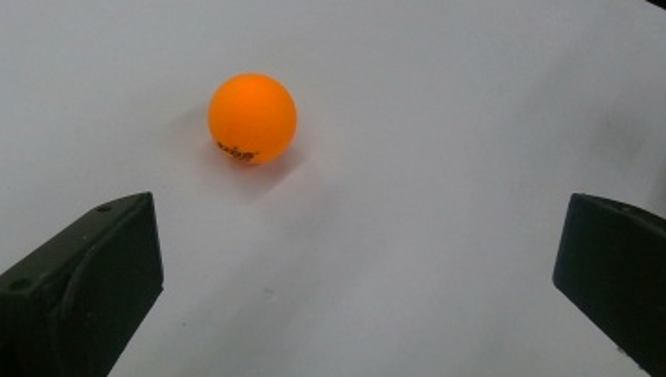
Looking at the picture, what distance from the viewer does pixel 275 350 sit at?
151mm

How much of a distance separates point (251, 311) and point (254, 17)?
184 mm

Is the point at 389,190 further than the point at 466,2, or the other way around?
the point at 466,2

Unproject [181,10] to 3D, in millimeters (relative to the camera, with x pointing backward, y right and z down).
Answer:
(-244, -94, -110)

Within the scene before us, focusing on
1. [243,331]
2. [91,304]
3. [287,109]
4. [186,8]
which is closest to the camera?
[91,304]

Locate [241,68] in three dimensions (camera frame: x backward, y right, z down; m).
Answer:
(-0.227, -0.052, -0.068)

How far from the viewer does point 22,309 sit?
0.176 feet

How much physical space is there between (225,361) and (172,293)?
0.03 metres

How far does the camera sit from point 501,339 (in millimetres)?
172

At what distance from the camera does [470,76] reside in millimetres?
261

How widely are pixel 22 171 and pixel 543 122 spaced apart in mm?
281

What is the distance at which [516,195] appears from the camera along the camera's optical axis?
0.713 feet

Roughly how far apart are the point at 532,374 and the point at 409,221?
82 mm

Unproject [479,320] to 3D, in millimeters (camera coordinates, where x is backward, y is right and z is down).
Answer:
(-174, 63, 58)

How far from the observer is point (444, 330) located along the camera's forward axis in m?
0.17

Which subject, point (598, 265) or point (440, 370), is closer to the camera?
point (598, 265)

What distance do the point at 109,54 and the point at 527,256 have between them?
243mm

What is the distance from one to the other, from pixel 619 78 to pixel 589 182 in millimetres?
108

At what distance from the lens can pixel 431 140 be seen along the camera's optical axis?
226mm

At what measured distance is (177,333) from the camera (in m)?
0.15

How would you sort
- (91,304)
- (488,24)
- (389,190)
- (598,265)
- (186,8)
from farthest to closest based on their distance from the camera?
(488,24) → (186,8) → (389,190) → (598,265) → (91,304)

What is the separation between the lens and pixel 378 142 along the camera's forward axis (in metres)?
0.22

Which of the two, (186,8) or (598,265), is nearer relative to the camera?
(598,265)
